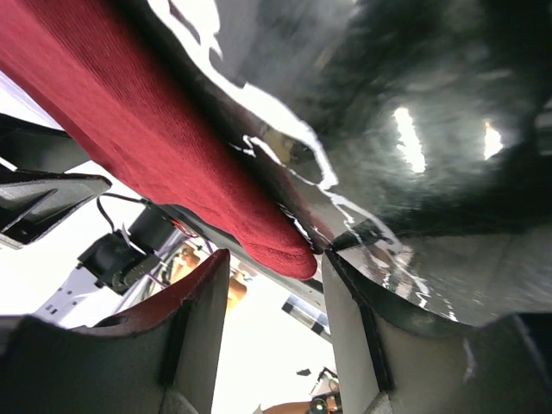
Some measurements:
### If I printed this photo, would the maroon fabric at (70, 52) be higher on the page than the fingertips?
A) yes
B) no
A

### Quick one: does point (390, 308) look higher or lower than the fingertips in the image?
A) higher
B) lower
B

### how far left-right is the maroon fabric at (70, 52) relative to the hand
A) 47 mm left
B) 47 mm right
A

